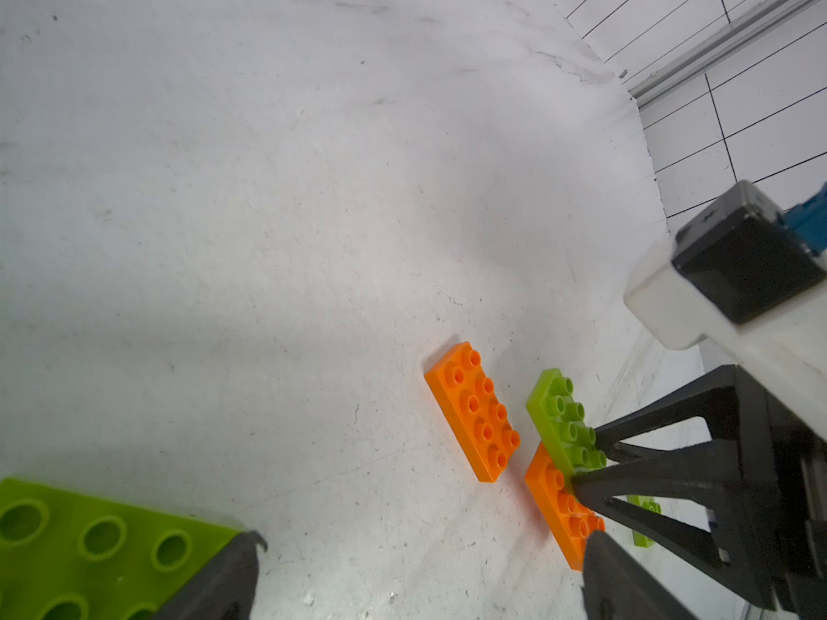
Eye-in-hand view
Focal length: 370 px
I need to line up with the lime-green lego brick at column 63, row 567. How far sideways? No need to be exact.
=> Close to 8cm left.
